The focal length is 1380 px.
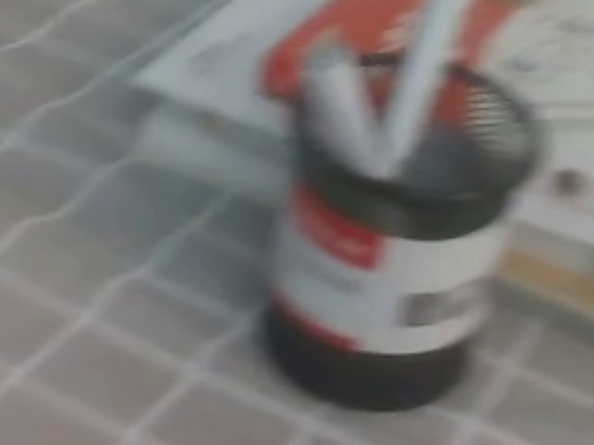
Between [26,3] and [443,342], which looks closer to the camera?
[443,342]

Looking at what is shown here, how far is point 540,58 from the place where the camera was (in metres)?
0.63

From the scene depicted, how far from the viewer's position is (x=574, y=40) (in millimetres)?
647

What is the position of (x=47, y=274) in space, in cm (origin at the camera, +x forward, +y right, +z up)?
(55.8, -9.8, -2.0)

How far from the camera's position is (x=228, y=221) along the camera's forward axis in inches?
23.57

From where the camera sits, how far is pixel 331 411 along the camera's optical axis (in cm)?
51.3

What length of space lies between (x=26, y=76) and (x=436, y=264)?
27.9 centimetres

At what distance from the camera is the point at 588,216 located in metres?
0.55

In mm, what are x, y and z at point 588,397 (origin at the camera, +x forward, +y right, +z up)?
(535, 112, -67)

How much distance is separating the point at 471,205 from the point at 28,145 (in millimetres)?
242

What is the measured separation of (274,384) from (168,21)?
28.1 cm

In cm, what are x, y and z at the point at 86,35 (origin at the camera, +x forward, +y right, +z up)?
(71.7, -10.9, 9.7)

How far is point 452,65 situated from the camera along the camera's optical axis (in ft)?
1.73

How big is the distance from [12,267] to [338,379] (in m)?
0.14

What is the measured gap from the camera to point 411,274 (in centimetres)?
48.0

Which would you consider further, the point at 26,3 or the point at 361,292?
the point at 26,3

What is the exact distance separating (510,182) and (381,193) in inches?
1.84

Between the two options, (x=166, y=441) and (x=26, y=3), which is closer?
(x=166, y=441)

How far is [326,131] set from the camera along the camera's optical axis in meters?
0.47

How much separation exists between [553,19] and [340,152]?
23.4cm

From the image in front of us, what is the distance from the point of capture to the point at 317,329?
1.652 feet
